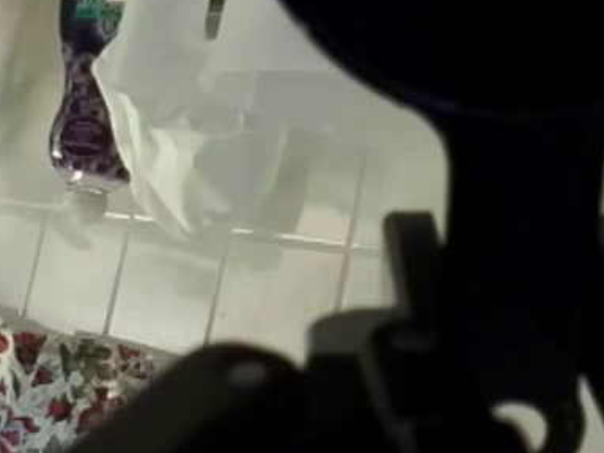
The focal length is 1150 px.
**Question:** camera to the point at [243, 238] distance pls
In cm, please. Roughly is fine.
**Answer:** 80 centimetres

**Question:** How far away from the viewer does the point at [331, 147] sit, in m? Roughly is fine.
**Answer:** 0.74 metres

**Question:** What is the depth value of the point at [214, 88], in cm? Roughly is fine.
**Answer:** 39 centimetres

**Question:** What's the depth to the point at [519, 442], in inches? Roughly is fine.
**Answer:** 4 inches

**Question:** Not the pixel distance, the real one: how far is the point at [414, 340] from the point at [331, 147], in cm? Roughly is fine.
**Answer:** 62 centimetres

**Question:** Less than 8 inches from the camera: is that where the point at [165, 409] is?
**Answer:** Yes

